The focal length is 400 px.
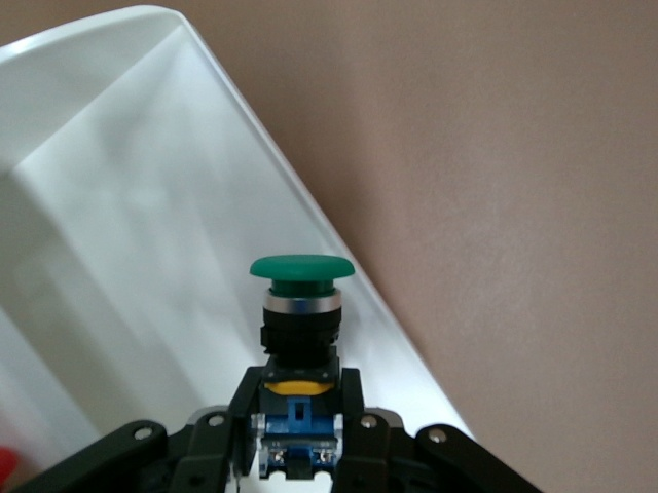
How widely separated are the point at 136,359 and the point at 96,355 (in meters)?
0.019

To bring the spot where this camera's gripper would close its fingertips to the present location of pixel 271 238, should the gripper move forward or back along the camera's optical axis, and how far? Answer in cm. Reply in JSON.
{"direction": "forward", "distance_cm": 2.2}

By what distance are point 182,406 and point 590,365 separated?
248mm

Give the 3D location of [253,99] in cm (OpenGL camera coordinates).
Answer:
(-4.9, 9.4, -25.1)

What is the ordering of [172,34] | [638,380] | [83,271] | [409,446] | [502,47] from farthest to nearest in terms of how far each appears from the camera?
[638,380] → [502,47] → [83,271] → [172,34] → [409,446]

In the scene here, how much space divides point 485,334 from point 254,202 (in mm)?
173

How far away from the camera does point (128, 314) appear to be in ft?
0.649

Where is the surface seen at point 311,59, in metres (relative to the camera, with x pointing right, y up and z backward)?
(-0.013, 0.116, -0.243)

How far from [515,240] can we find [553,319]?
0.057m

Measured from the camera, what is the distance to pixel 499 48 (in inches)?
9.09

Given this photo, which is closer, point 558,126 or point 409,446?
point 409,446

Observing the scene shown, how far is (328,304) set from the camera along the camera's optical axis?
0.136 m

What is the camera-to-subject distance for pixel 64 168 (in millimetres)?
183

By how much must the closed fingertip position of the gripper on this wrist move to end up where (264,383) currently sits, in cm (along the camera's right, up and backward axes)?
(-1.2, 1.4, 2.9)

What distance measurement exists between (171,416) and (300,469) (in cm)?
10.7

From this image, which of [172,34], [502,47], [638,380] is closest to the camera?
[172,34]

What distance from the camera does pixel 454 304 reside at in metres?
0.257

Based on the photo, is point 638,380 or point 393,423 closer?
point 393,423

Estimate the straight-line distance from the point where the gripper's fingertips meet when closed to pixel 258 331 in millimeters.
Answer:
45

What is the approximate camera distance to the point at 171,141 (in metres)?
0.177

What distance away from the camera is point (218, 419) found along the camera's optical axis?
118mm

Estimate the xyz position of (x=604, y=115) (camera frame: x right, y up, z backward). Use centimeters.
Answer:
(15.9, 7.8, -23.0)

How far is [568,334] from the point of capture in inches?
9.90

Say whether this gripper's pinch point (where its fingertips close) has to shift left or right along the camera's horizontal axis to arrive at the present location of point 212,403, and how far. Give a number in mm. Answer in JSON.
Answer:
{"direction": "left", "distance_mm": 51}

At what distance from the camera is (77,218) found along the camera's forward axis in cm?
18.8

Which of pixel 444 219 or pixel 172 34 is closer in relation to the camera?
pixel 172 34

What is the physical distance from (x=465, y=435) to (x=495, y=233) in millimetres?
164
